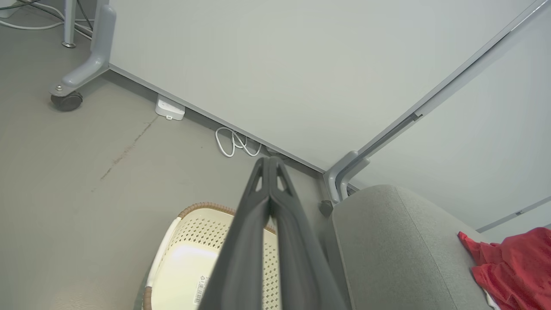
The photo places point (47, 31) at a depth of 686 mm.
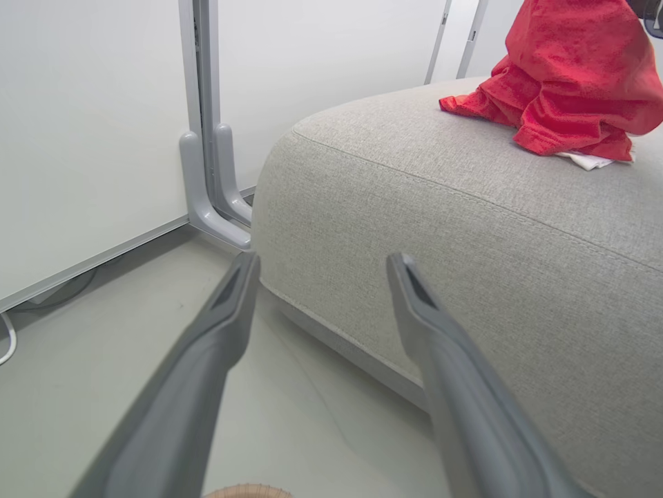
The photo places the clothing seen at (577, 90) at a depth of 301 mm.
